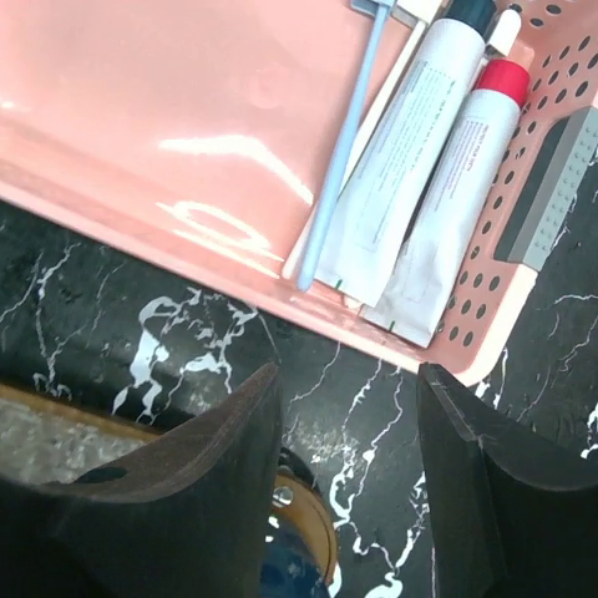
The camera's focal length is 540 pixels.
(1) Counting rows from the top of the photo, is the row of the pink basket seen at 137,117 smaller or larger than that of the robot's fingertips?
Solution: The row number is smaller for the pink basket seen at 137,117.
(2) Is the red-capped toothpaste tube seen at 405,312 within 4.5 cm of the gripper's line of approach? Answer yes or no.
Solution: No
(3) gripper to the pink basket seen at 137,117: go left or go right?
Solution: Compared with the jaws, the pink basket seen at 137,117 is off to the left.
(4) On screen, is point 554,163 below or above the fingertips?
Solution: In the picture, point 554,163 is above the fingertips.
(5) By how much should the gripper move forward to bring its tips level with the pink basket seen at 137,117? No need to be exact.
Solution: The remaining forward travel before the fingers are even with the pink basket seen at 137,117 is 17 cm.
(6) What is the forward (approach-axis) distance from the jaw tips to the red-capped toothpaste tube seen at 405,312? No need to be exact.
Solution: The forward offset of the red-capped toothpaste tube seen at 405,312 from the gripper's fingertips along the gripper's axis is 10 cm.
